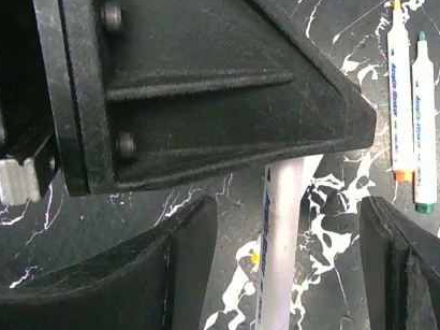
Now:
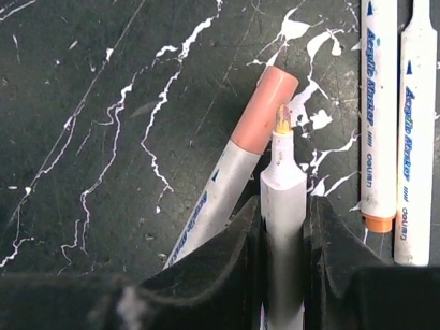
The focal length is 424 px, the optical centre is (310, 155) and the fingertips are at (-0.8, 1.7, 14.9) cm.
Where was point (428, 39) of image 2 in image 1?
[428, 67]
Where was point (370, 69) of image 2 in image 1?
[394, 85]
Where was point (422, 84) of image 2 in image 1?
[425, 92]
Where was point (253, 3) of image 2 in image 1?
[327, 52]
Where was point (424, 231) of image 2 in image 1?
[432, 181]
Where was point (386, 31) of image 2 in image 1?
[403, 64]
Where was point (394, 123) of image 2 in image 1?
[410, 115]
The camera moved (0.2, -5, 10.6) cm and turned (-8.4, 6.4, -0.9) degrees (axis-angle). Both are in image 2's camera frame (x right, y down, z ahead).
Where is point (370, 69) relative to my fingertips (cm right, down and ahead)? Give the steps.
Same point in image 1: (394, 85)
Lens distortion: small
With the camera's turn undone = (394, 85) rotated by (8.4, -6.4, 0.9) degrees = (349, 22)
Disparity in y = 22 - 69 = -47 px
Pixels from centre = 22 - 155 = -133 px
Depth = (focal length * move down - pixels from centre * move ahead) / disparity = (424 * (-5) - (-133) * 10.6) / (-47) = (-2120 - (-1409.8)) / (-47) = -710.2 / (-47) = 15.1 cm
Right of the camera = (x - centre x) * depth / focal length = (370 - 310) * 15.1 / 424 = 2.1 cm
Down from the camera = (y - centre y) * depth / focal length = (69 - 155) * 15.1 / 424 = -3.1 cm
Offset = (right, down, depth) - fingertips = (2.1, -3.1, 15.1) - (-0.8, 1.7, 14.9) = (2.9, -4.8, 0.2) cm
Would the fingertips close on that exact spot? no
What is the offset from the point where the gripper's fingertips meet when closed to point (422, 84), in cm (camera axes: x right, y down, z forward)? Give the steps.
Same point in image 1: (425, 92)
Lens distortion: small
With the camera's turn undone = (425, 92) rotated by (8.4, -6.4, 0.9) degrees = (380, 30)
Disparity in y = 30 - 84 = -54 px
Pixels from centre = 30 - 155 = -125 px
Depth = (focal length * move down - pixels from centre * move ahead) / disparity = (424 * (-5) - (-125) * 10.6) / (-54) = (-2120 - (-1325)) / (-54) = -795 / (-54) = 14.7 cm
Right of the camera = (x - centre x) * depth / focal length = (422 - 310) * 14.7 / 424 = 3.9 cm
Down from the camera = (y - centre y) * depth / focal length = (84 - 155) * 14.7 / 424 = -2.5 cm
Offset = (right, down, depth) - fingertips = (3.9, -2.5, 14.7) - (-0.8, 1.7, 14.9) = (4.7, -4.2, -0.2) cm
Would the fingertips close on that exact spot? no
